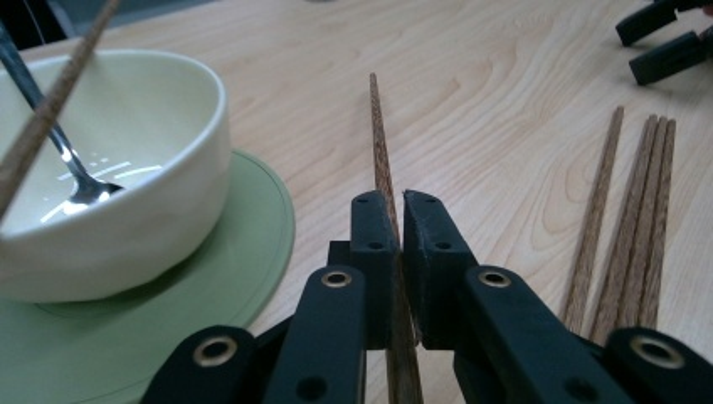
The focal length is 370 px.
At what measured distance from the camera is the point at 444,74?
30.3 centimetres

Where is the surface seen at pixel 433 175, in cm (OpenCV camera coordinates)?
(4.6, -1.5, 21.3)

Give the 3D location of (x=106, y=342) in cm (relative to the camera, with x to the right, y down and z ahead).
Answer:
(-9.6, 5.5, 14.0)

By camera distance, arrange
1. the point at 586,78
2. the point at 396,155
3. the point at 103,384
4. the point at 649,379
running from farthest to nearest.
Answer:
the point at 586,78 → the point at 396,155 → the point at 103,384 → the point at 649,379

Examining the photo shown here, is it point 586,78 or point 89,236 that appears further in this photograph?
point 586,78

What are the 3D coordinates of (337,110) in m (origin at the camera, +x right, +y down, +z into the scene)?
(-0.013, -0.066, 0.264)

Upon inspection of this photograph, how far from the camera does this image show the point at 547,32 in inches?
14.71

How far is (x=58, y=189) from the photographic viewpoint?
0.176 m

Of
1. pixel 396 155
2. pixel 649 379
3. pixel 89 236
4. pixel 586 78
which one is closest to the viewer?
pixel 649 379

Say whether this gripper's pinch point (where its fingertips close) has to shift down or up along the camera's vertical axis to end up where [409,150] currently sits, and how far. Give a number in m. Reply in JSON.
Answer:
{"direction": "up", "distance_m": 0.039}

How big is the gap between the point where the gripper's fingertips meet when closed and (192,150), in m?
0.068

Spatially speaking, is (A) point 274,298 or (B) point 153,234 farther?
(A) point 274,298

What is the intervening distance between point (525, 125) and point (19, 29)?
174.8cm

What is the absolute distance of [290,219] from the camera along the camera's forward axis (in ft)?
0.605

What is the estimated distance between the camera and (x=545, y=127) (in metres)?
0.250

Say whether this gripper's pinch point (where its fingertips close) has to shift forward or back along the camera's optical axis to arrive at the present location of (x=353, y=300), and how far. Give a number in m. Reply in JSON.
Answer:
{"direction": "back", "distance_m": 0.049}

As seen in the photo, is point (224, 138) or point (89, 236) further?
point (224, 138)

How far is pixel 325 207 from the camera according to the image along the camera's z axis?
0.642 feet

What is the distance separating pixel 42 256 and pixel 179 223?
0.124ft

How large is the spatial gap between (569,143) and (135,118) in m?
0.257

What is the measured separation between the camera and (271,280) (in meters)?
0.160

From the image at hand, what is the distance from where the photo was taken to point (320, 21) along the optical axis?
0.395 m

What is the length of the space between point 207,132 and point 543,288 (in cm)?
15.3

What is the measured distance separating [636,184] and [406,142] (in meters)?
0.134

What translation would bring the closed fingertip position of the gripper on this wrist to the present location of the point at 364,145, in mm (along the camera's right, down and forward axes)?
(-5, -43, 122)

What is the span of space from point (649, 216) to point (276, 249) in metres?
0.192

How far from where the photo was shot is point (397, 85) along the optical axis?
11.45 inches
